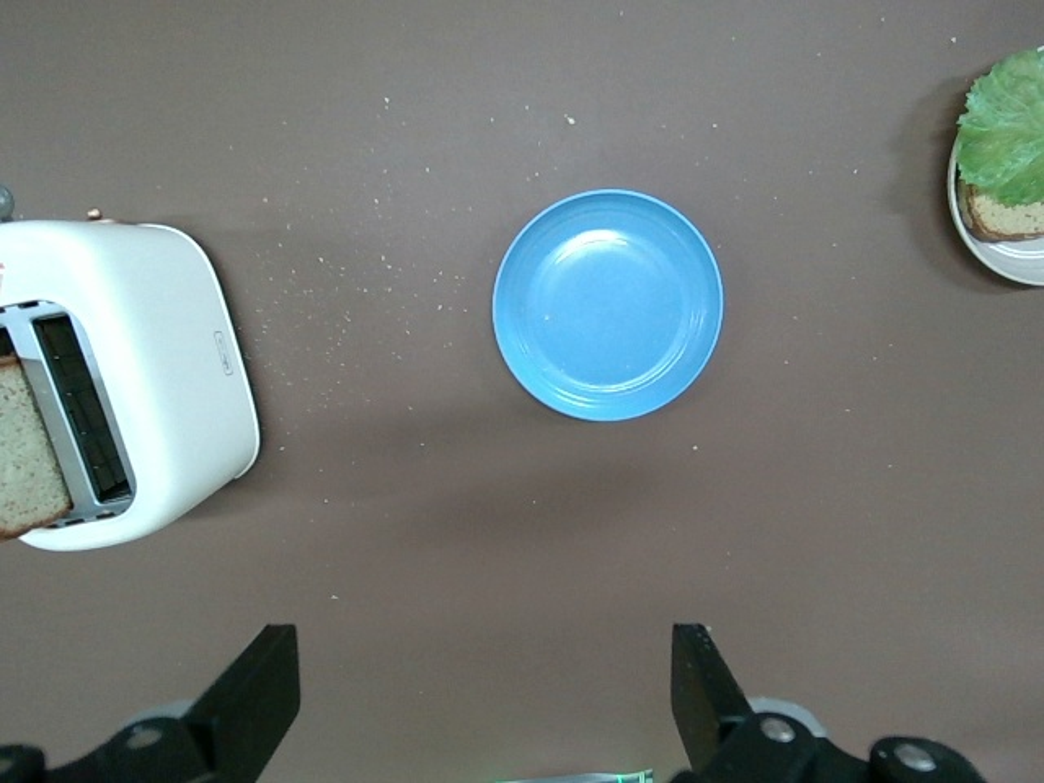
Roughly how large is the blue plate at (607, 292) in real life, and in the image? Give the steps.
Actual span: about 19.8 cm
Edges: (493, 305), (723, 305)
Apparent span = 723 - 493 = 230 px
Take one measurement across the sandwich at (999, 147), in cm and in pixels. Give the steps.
Actual span: about 14.1 cm
Edges: (999, 62), (999, 240)
Apparent span = 240 - 62 = 178 px
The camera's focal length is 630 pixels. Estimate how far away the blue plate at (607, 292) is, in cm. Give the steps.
Distance = focal length * actual span / apparent span = 630 * 19.8 / 230 = 54.2 cm
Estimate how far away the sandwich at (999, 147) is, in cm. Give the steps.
Distance = focal length * actual span / apparent span = 630 * 14.1 / 178 = 49.9 cm
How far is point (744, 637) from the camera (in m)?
0.64
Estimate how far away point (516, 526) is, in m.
0.61
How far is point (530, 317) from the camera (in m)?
0.56
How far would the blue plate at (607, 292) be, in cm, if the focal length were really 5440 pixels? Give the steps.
Distance = focal length * actual span / apparent span = 5440 * 19.8 / 230 = 468.3 cm
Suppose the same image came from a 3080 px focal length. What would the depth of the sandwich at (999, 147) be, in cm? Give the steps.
Distance = focal length * actual span / apparent span = 3080 * 14.1 / 178 = 244.0 cm
